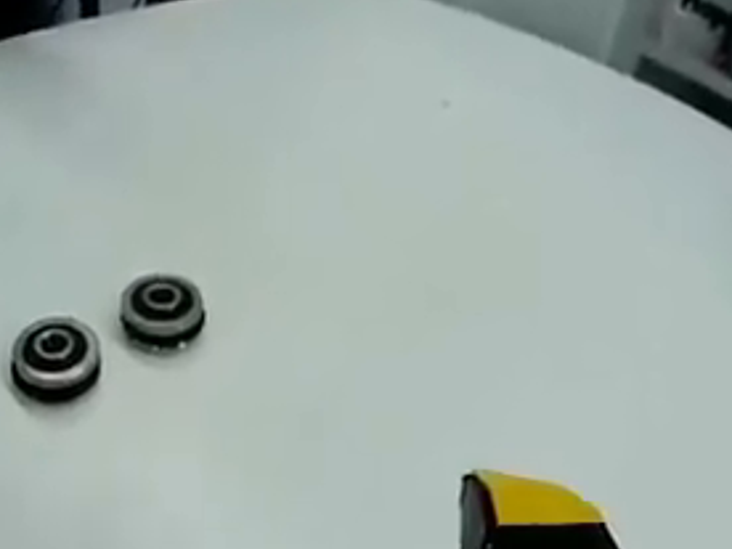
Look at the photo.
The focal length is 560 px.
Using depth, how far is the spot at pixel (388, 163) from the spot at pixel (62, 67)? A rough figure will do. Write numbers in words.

Fourteen inches.

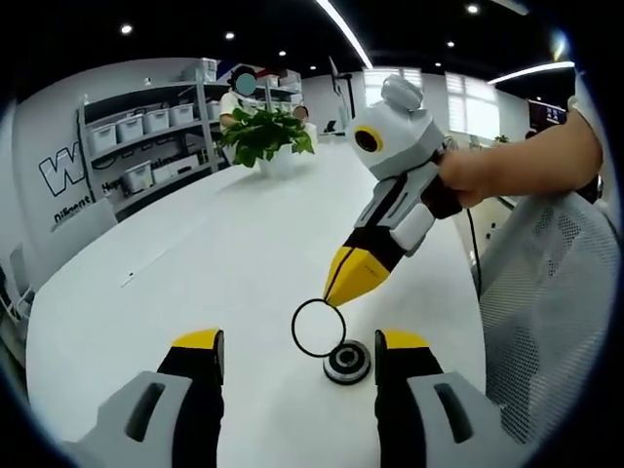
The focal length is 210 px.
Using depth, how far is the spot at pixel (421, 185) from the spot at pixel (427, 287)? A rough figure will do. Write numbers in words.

Six inches.

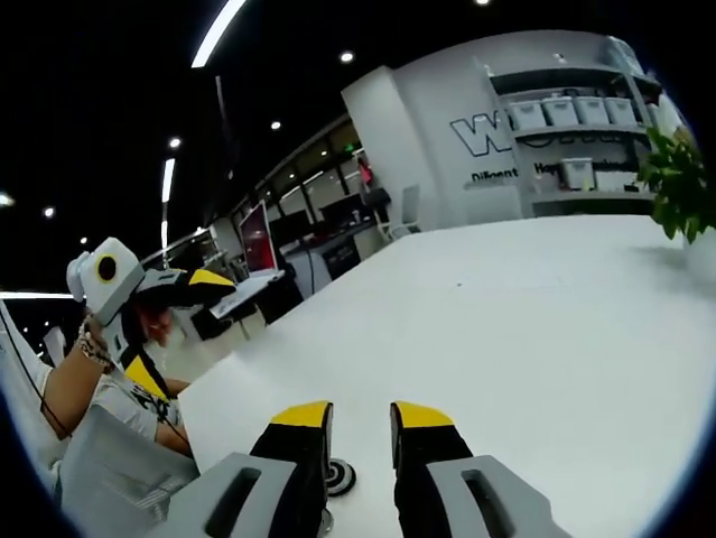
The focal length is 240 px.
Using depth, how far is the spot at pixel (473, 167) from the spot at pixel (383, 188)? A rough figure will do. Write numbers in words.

Thirty-nine inches.

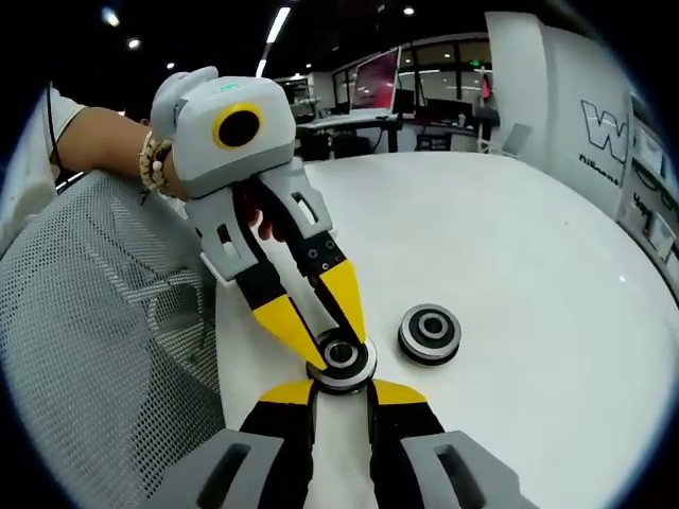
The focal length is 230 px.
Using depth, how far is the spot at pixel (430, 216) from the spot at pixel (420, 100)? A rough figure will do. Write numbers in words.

One hundred sixty inches.

